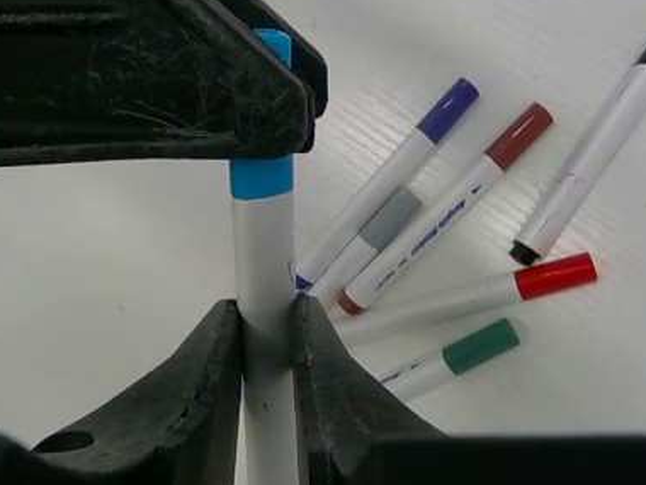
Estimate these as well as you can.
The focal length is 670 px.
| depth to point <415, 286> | 12 inches |
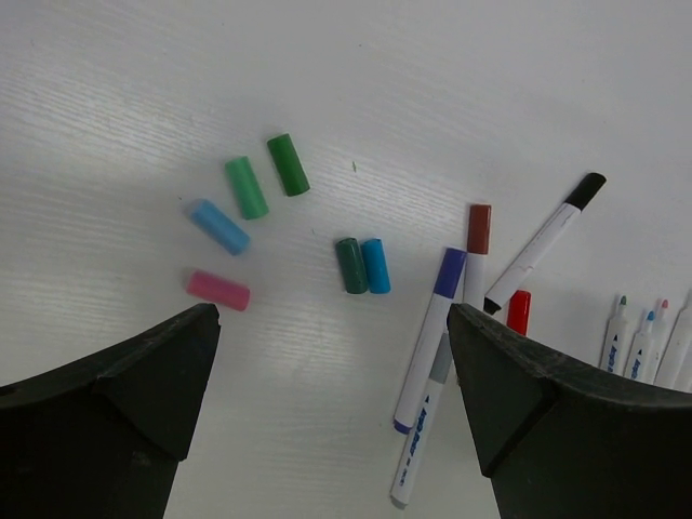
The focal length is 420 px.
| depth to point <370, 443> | 11 inches |
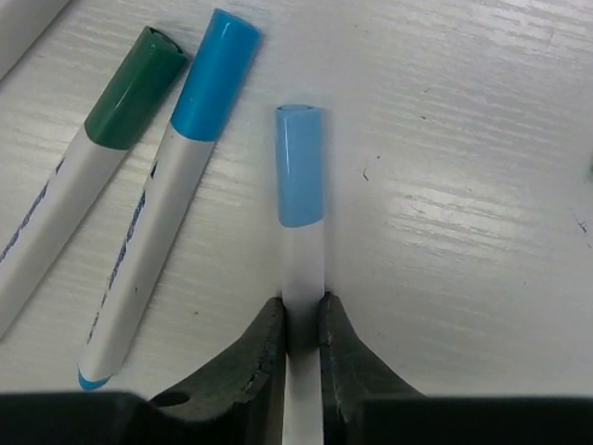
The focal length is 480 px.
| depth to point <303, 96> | 5 inches |
